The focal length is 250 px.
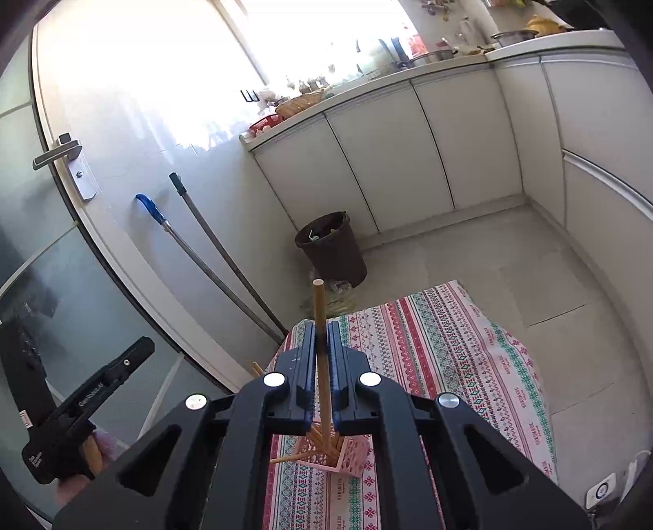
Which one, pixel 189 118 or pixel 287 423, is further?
pixel 189 118

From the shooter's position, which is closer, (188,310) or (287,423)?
(287,423)

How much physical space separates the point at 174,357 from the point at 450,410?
0.563 meters

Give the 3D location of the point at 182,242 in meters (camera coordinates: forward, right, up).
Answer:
(0.607, -0.379, 0.073)

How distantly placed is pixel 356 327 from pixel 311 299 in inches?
24.54

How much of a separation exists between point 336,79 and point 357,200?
2.955 feet

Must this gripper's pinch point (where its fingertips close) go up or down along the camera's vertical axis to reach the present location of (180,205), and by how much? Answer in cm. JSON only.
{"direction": "up", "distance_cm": 23.8}

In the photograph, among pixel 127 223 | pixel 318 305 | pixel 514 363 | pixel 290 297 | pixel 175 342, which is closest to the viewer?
pixel 318 305

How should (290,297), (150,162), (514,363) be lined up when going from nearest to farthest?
(514,363), (150,162), (290,297)

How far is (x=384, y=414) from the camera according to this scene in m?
0.063

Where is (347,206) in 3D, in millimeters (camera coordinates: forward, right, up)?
(1195, 121, 308)

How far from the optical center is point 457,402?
6.4 cm

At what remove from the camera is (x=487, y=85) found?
0.670 metres

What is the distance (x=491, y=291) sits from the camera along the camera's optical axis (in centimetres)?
74.6

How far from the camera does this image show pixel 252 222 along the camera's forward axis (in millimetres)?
1017

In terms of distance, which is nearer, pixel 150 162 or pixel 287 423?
pixel 287 423

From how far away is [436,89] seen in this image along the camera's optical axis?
2.503 feet

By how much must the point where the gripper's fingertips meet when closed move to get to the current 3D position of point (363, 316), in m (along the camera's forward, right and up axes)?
(0.460, 0.097, -0.075)

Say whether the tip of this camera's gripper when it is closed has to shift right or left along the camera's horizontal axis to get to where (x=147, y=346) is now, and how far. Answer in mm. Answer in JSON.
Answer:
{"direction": "left", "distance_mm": 162}

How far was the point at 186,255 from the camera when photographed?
67.5 cm

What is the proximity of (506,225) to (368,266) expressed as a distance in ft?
2.396

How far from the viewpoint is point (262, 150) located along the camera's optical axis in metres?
1.097

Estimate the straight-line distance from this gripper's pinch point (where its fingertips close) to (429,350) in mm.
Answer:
379

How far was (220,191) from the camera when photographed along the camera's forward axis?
0.876 m

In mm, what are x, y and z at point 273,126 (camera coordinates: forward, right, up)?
(1086, -240, 709)

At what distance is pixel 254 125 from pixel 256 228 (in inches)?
22.84

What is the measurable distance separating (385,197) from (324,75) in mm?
976
